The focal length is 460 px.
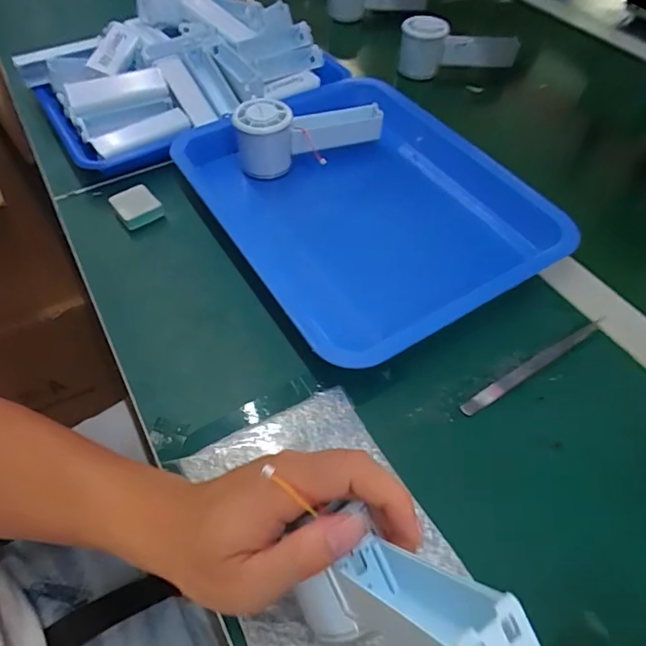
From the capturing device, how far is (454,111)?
26.88 inches

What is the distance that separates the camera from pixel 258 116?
1.422ft

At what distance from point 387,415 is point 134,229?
29.7 cm

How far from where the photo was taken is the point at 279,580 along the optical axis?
20.6 centimetres

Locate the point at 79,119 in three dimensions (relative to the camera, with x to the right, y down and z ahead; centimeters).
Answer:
(-25.5, -21.3, 48.3)

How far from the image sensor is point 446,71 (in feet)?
2.05

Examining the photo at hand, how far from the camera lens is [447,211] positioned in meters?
0.50

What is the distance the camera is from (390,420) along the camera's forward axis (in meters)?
0.33

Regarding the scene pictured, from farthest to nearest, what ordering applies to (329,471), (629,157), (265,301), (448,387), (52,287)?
(629,157)
(52,287)
(265,301)
(448,387)
(329,471)

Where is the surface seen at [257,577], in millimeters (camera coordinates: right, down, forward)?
(-30, 114, 207)

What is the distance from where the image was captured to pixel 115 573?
0.41 metres

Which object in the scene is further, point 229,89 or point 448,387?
point 229,89

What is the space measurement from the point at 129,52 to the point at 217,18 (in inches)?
4.91

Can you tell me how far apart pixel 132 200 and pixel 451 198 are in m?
0.32

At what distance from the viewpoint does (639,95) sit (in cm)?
85.1

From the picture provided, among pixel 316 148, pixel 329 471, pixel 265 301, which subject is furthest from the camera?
pixel 316 148

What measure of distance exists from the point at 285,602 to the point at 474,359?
20.8 cm

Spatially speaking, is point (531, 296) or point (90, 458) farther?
point (531, 296)

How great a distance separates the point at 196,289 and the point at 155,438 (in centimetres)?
13.8

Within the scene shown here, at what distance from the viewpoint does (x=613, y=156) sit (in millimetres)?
962

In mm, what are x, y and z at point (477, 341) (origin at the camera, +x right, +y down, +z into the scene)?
(117, 14, 351)

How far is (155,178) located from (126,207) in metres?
0.04
